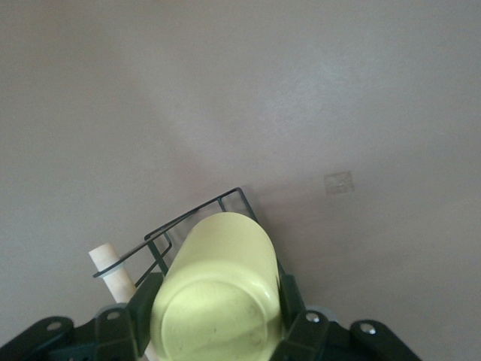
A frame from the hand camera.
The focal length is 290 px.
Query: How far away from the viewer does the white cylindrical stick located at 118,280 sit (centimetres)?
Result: ~17.2 centimeters
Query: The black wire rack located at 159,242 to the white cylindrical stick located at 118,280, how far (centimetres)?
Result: ~18.7 centimeters
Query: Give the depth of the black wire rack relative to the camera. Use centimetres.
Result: ~35.6 centimeters
